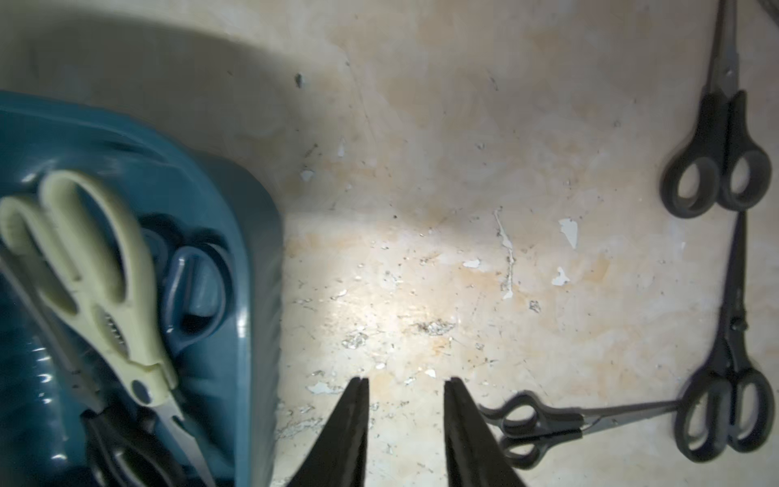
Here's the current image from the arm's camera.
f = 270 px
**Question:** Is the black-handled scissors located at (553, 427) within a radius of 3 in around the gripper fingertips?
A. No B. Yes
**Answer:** A.

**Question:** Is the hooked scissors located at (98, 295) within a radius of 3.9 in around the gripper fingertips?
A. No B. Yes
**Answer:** A.

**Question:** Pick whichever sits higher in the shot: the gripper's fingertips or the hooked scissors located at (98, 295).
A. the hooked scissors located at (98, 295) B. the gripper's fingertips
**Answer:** A.

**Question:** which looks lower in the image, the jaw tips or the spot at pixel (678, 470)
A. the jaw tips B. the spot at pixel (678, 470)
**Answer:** B.

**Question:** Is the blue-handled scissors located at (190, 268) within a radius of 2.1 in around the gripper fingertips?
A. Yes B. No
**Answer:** B.

